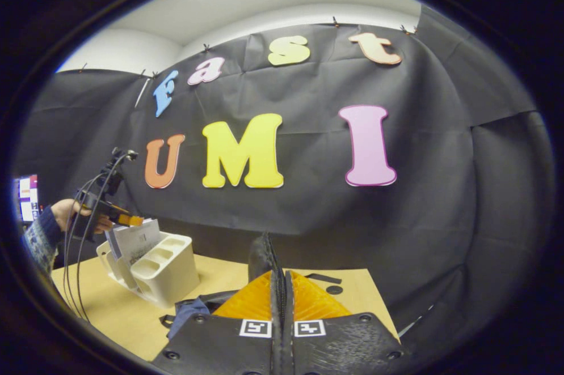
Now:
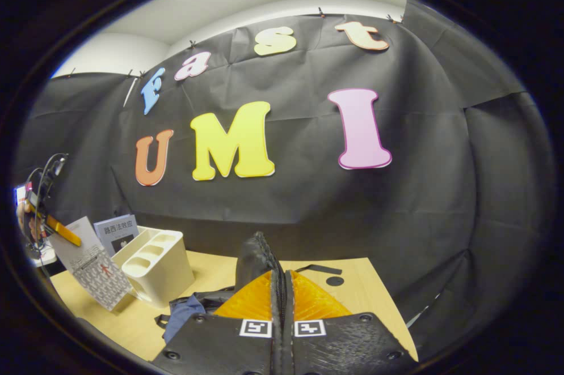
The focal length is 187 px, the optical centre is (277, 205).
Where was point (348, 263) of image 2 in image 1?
[348, 273]
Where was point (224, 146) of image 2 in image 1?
[235, 156]
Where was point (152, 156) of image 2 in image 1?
[163, 160]
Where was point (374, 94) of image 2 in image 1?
[383, 112]
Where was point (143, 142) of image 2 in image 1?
[154, 145]
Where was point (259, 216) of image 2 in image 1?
[265, 226]
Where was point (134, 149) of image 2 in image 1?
[144, 151]
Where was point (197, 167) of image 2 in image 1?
[207, 174]
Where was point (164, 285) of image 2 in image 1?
[170, 287]
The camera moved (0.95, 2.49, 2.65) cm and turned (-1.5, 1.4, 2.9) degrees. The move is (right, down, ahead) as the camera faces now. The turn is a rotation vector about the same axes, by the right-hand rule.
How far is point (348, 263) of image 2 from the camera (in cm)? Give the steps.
Match in image 1: (348, 273)
Lens distortion: too large to triangulate
Depth ≈ 60.0 cm
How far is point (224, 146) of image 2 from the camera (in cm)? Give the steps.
Match in image 1: (235, 156)
Lens distortion: too large to triangulate
Depth ≈ 62.7 cm
